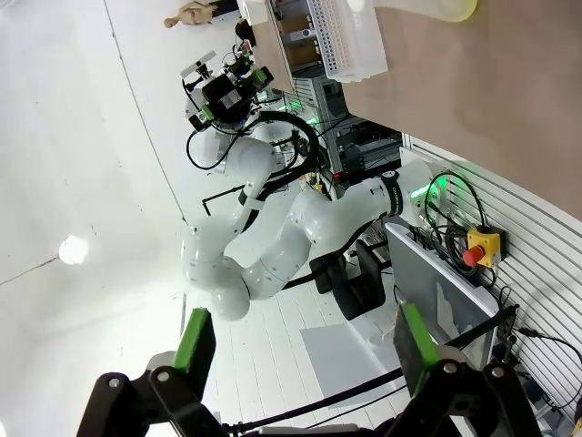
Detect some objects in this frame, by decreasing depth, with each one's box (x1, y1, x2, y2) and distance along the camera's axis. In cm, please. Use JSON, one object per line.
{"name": "black office chair", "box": [310, 239, 392, 320], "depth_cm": 235.4}
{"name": "grey computer monitor", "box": [386, 223, 497, 370], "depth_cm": 87.1}
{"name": "white plastic basket", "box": [307, 0, 387, 82], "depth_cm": 74.8}

